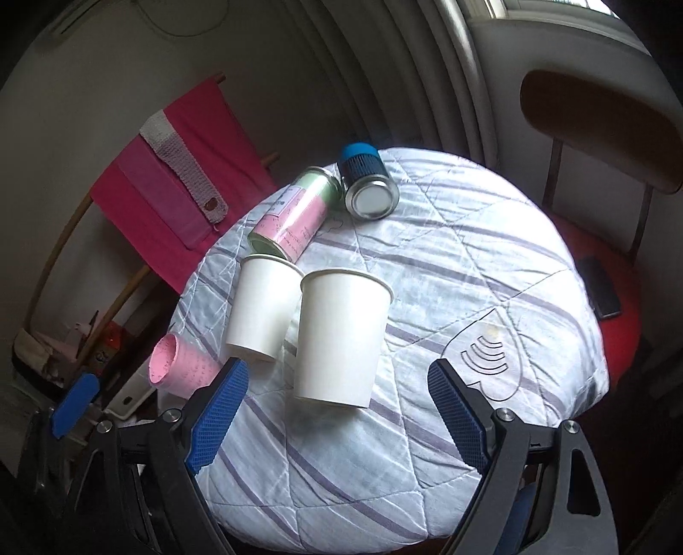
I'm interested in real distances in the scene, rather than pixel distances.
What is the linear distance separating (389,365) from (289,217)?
20.2 centimetres

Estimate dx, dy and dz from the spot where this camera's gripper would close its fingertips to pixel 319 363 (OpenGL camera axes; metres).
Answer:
(-0.012, -0.008, -0.032)

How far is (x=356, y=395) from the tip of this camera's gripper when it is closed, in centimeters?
3.9

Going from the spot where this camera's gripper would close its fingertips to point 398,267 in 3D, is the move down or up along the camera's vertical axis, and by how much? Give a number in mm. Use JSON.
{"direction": "up", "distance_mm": 61}

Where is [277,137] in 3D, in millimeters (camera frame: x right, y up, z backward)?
(-309, 811, -1184)

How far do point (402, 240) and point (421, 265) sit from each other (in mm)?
43

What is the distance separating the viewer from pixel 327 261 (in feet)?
0.986

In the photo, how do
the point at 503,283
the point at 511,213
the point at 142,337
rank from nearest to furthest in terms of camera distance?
1. the point at 503,283
2. the point at 511,213
3. the point at 142,337

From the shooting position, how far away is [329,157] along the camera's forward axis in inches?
53.20

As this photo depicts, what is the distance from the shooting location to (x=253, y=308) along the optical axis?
0.743ft

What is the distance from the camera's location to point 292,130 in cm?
119.2

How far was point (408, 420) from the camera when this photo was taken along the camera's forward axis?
0.164m

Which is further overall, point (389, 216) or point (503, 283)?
point (389, 216)

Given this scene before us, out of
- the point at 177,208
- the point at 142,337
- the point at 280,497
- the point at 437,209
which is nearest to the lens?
the point at 280,497

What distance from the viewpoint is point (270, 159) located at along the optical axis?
1019 millimetres

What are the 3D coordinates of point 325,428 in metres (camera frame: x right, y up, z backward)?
(-0.009, -0.105, -0.186)

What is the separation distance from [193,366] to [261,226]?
17.3cm

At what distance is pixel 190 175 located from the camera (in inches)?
34.84

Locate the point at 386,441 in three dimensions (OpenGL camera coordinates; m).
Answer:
(0.035, -0.104, -0.161)

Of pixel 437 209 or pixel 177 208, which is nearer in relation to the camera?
pixel 437 209

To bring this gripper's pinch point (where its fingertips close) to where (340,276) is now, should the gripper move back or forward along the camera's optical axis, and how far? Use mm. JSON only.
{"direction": "forward", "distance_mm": 50}

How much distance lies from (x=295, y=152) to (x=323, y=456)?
4.672 feet

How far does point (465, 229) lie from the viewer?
9.42 inches

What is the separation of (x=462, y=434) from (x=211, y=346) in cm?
30.7

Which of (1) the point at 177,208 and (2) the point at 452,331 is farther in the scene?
(1) the point at 177,208

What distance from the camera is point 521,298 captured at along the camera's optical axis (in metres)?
0.174

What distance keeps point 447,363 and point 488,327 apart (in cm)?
9.5
